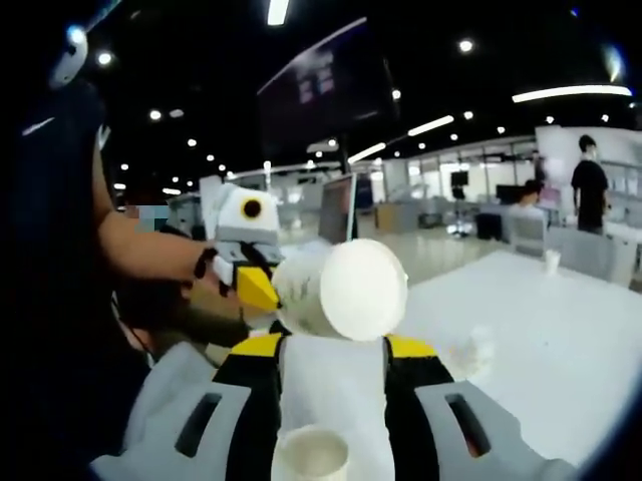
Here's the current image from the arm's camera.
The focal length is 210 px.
Distance to point (495, 151) exceeds distance to point (479, 351) by how much (m)? Tell me briefly. Relative to point (479, 351), point (495, 151) is further back by 3.57 meters.
Need to know the nearer one: point (486, 347) or point (445, 160). Tell me briefly. The nearer to the camera, of point (486, 347) and point (445, 160), is point (486, 347).
Work out how far point (495, 151) is from point (428, 126). [m] Tell me briefly. The segment joining point (495, 151) and point (428, 126) has a length of 2.09 meters.
What distance is point (490, 232) from the camera at (m)? Tell me briefly. The camera is separated from point (490, 232) by 3.46 meters.
How far is it from point (486, 347) over to point (445, 160) (m)? Tell me briefly. Straight-line distance, point (486, 347) to point (445, 160): 5.64 meters.
Along the viewing direction, how far away is point (454, 239) (m)? Tell me briefly. Measured from the camera, point (454, 239) is 4.12 meters away.
What depth does the camera see point (428, 126) at (m)? Tell me briefly. Seen from the camera, point (428, 126) lies at a depth of 3.70 meters.
Can you measure point (454, 239) to point (490, 232) (m)? Tell me briefly. Between point (454, 239) and point (490, 232), the distance is 0.85 meters.
